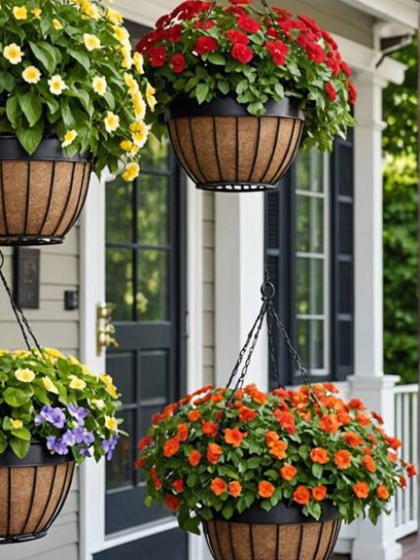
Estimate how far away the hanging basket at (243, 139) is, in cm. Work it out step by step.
Edge pixels: (167, 131), (303, 131)
Actual size ≈ 29.5 cm
Apparent size = 303 - 167 = 136 px
Focal length ≈ 1220 px
Distance = focal length * actual size / apparent size = 1220 * 29.5 / 136 = 264.6 cm
